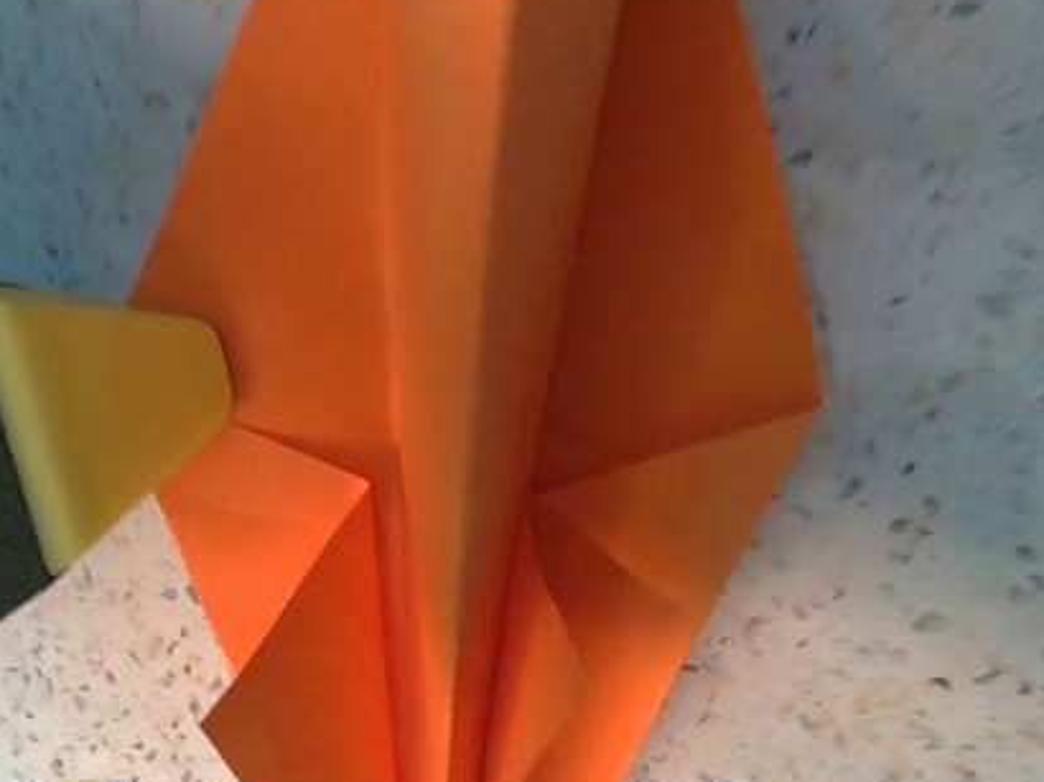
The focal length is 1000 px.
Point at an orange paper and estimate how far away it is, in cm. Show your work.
Location: (589, 243)
Opposite edges: (179, 478), (815, 396)
Apparent size = sqrt((815 - 179)**2 + (478 - 396)**2) = 641 px
True size ~ 9.4 cm
Depth = focal length * true size / apparent size = 1000 * 9.4 / 641 = 14.7 cm
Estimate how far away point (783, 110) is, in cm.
14.0
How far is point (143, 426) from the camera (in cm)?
13.3
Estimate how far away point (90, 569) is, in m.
0.197
